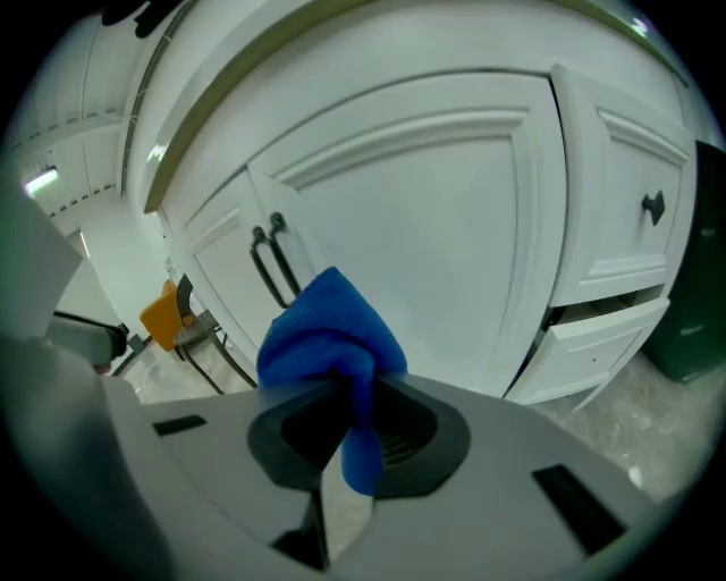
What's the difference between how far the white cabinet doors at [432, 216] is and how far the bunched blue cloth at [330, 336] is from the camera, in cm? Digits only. 3.9
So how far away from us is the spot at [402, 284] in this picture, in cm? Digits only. 17.7
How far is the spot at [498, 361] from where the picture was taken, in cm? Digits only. 20.3
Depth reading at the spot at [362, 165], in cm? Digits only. 12.3
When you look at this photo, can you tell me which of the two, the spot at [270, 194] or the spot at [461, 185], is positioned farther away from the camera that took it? spot at [270, 194]
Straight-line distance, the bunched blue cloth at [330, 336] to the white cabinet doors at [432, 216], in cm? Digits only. 12.3
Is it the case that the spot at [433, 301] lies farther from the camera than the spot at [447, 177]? Yes.
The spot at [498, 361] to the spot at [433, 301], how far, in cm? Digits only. 15.8
